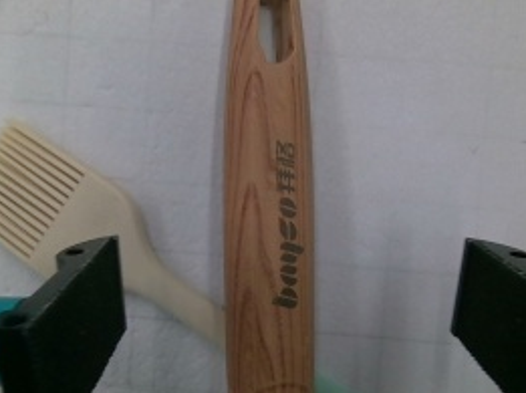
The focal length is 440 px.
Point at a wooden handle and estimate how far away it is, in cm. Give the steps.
Position in the image: (269, 127)
Edge pixels: (226, 221), (311, 221)
Apparent size = 311 − 226 = 85 px
True size ≈ 2.0 cm
Distance from the camera = focal length × true size ÷ apparent size = 440 × 2.0 ÷ 85 = 10.4 cm
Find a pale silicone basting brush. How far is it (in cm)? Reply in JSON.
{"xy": [45, 204], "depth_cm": 12.2}
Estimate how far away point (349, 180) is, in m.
0.123
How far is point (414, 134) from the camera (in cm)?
12.2
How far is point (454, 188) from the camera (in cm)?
12.2
